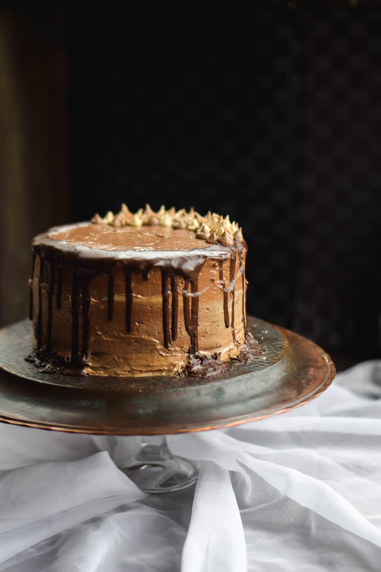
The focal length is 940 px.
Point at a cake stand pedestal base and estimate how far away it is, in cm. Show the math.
Location: (159, 467)
Endpoints: (130, 459), (196, 480)
Size in the image = sqrt((196 - 130)**2 + (480 - 459)**2) = 69 px
Actual size ~ 7.0 cm
Distance = focal length * actual size / size in the image = 940 * 7.0 / 69 = 95.4 cm
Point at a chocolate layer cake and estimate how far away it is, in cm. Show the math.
Location: (140, 292)
Endpoints: (32, 304), (244, 282)
Size in the image = sqrt((244 - 32)**2 + (304 - 282)**2) = 213 px
Actual size ~ 19.8 cm
Distance = focal length * actual size / size in the image = 940 * 19.8 / 213 = 87.4 cm
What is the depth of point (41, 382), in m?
0.827
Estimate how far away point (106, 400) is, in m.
0.804
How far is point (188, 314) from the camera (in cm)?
86.4
